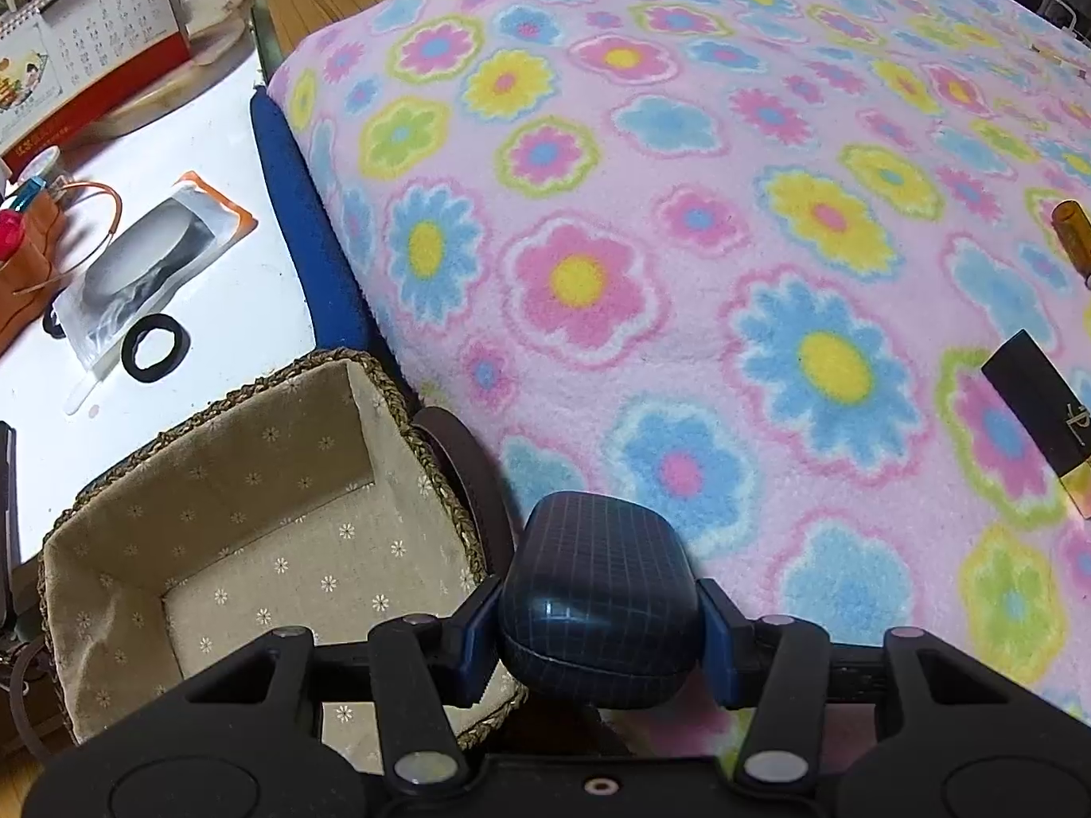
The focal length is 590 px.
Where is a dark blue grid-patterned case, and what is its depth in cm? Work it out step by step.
Position in the image: (600, 612)
Endpoints: (506, 581), (698, 621)
Size in pixels = sqrt((698 - 506)**2 + (621 - 581)**2) = 196 px
Actual size ~ 4.3 cm
Depth = focal length * actual size / size in pixels = 590 * 4.3 / 196 = 12.9 cm
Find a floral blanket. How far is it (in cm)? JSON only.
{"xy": [707, 227], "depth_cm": 22.6}
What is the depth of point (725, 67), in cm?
28.5
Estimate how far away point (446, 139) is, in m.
0.274
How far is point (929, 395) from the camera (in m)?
0.202
